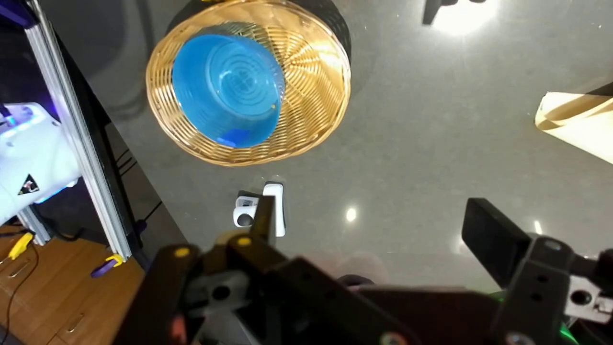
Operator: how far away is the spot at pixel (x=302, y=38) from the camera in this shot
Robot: About 34.0 cm.
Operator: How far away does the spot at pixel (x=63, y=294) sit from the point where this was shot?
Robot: That's 196.1 cm.
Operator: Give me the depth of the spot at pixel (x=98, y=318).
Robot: 210.5 cm from the camera.
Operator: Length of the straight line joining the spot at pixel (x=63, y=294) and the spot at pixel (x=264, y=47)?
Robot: Somewhere around 222.8 cm.
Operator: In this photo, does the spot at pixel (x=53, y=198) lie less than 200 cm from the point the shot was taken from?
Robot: yep
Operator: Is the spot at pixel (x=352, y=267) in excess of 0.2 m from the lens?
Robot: yep
